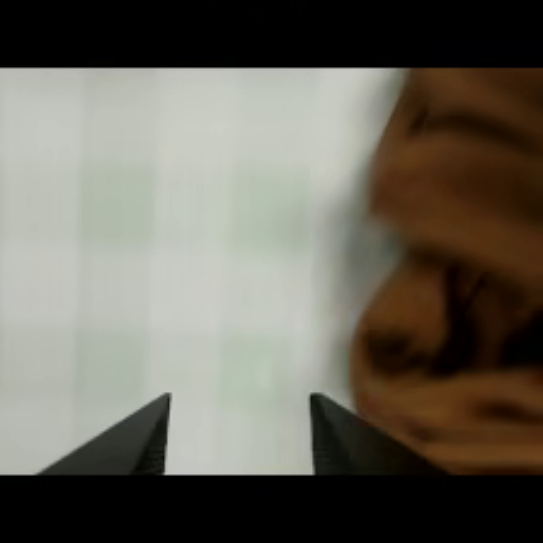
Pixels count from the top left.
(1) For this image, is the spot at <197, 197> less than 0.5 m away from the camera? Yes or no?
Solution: Yes.
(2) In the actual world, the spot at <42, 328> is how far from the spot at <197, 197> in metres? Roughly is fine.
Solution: 0.11 m.
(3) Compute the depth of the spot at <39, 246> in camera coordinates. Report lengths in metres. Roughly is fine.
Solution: 0.30 m.
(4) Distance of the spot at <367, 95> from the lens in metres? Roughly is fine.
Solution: 0.29 m.
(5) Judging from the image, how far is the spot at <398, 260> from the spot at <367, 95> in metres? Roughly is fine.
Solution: 0.09 m.
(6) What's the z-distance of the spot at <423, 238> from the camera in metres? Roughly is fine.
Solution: 0.29 m.
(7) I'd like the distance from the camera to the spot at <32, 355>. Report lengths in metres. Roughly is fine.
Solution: 0.31 m.
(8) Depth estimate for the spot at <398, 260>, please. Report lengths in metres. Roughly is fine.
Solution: 0.30 m.
